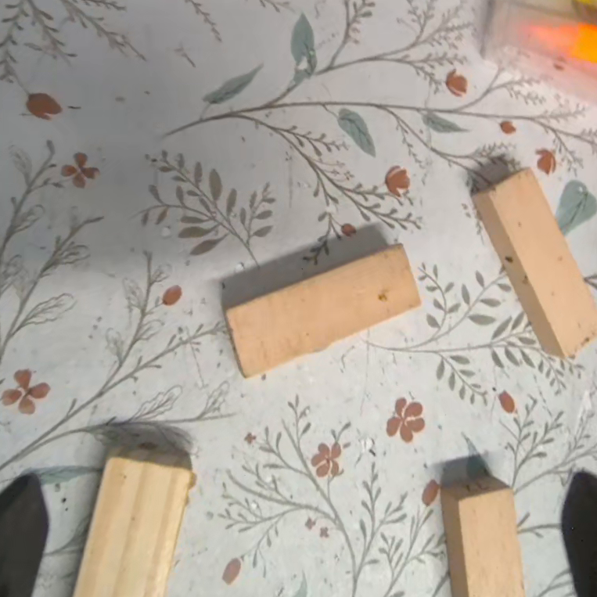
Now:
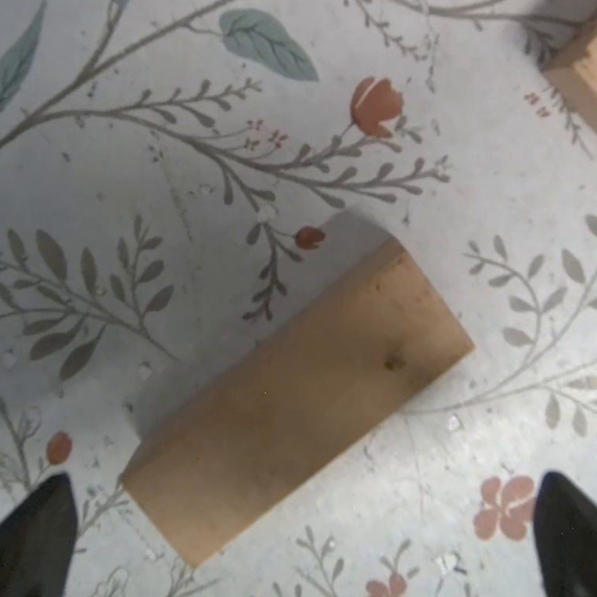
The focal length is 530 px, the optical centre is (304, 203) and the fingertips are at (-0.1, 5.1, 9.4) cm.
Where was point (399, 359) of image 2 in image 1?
[385, 296]
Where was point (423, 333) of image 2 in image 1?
[399, 288]
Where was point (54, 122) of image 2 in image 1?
[243, 120]
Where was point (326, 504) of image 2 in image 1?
[312, 383]
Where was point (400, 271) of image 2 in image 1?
[398, 253]
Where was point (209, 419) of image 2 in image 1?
[284, 291]
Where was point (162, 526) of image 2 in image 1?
[236, 347]
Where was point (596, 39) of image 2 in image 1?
[499, 185]
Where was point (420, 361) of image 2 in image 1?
[394, 301]
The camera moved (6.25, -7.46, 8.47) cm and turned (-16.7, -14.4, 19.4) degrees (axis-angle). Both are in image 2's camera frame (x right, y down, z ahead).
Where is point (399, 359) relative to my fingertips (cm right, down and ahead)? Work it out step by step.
In image 1: (385, 296)
Lens distortion: small
Without the rotation = (385, 296) rotated by (16.7, 14.4, -19.4) degrees = (530, 85)
Disparity in y = 85 - 359 = -274 px
Pixels from centre = 85 - 203 = -118 px
Depth = (focal length * move down - pixels from centre * move ahead) / disparity = (530 * (-7.46) - (-118) * 8.47) / (-274) = (-3953.8 - (-999.46)) / (-274) = -2954.34 / (-274) = 10.8 cm
Right of the camera ≈ 1.9 cm
Down from the camera ≈ 3.0 cm
From the fingertips = (right, down, depth) - fingertips = (1.9, 3.0, 10.8) - (-0.1, 5.1, 9.4) = (2.0, -2.1, 1.4) cm
Would the fingertips close on that exact spot? no
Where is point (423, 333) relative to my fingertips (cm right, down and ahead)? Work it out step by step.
In image 1: (399, 288)
Lens distortion: small
Without the rotation = (399, 288) rotated by (16.7, 14.4, -19.4) degrees = (544, 71)
Disparity in y = 71 - 333 = -262 px
Pixels from centre = 71 - 203 = -132 px
Depth = (focal length * move down - pixels from centre * move ahead) / disparity = (530 * (-7.46) - (-132) * 8.47) / (-262) = (-3953.8 - (-1118.04)) / (-262) = -2835.76 / (-262) = 10.8 cm
Right of the camera ≈ 2.4 cm
Down from the camera ≈ 2.5 cm
From the fingertips = (right, down, depth) - fingertips = (2.4, 2.5, 10.8) - (-0.1, 5.1, 9.4) = (2.5, -2.6, 1.4) cm
Would the fingertips close on that exact spot? no
